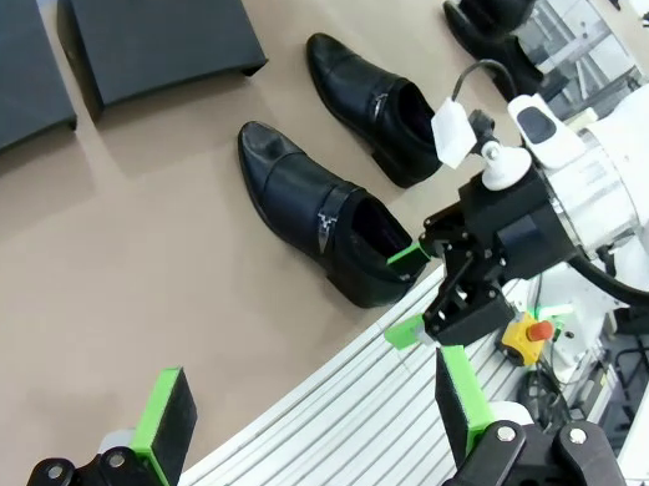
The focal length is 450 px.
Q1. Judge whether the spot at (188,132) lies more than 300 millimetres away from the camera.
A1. Yes.

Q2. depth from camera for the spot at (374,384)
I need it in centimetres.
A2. 68.4 centimetres.

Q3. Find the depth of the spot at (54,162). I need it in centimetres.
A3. 43.1 centimetres.

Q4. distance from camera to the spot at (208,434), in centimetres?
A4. 42.4 centimetres.

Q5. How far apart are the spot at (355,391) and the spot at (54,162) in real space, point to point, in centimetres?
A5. 52.2 centimetres.

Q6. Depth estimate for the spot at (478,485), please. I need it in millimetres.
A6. 80 millimetres.

